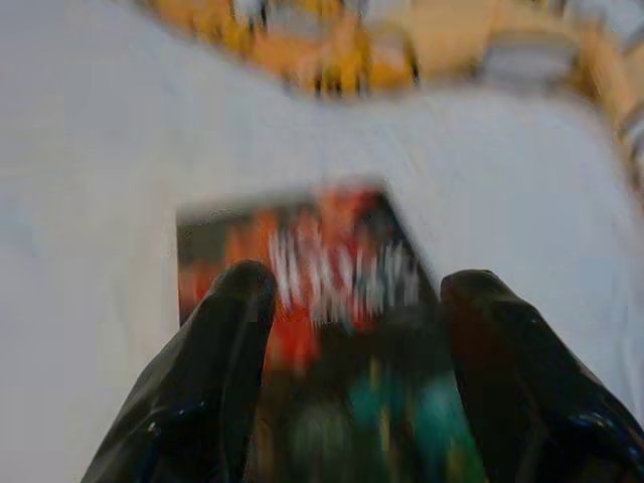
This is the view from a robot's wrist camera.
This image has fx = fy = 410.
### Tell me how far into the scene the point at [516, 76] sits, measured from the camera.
It's roughly 40.1cm from the lens.

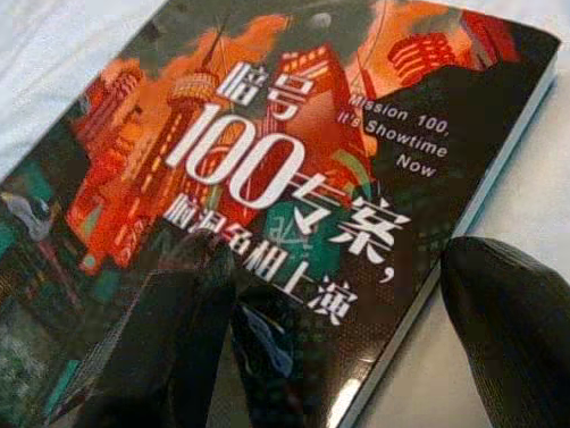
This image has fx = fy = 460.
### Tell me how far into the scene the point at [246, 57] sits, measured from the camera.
It's roughly 15.5cm from the lens.

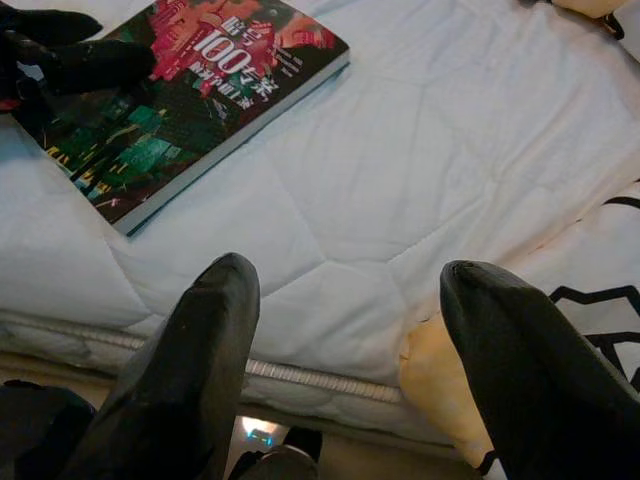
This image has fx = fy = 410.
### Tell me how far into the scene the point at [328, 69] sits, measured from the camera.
It's roughly 28.8cm from the lens.

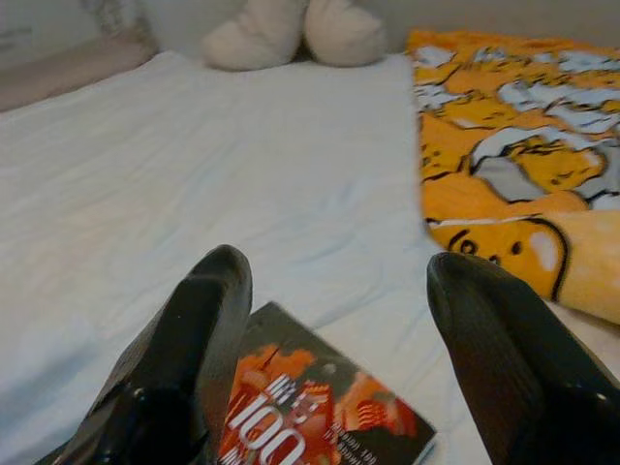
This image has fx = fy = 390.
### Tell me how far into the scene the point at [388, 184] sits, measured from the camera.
It's roughly 47.0cm from the lens.

